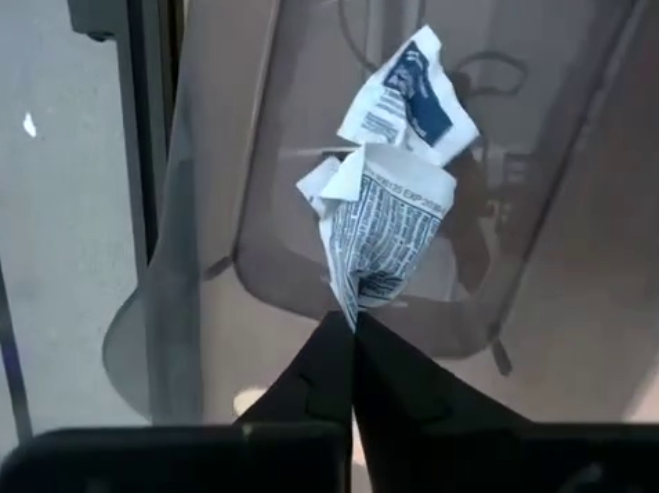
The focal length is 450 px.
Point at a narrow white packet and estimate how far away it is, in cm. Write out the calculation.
Pixel: (405, 113)
Edges: (376, 73), (456, 155)
Apparent size = sqrt((456 - 376)**2 + (155 - 73)**2) = 115 px
Real size ~ 4.2 cm
Distance from the camera = focal length * real size / apparent size = 450 * 4.2 / 115 = 16.4 cm
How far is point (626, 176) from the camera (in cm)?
16.0
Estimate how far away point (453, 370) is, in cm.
20.0
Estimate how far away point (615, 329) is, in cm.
17.7
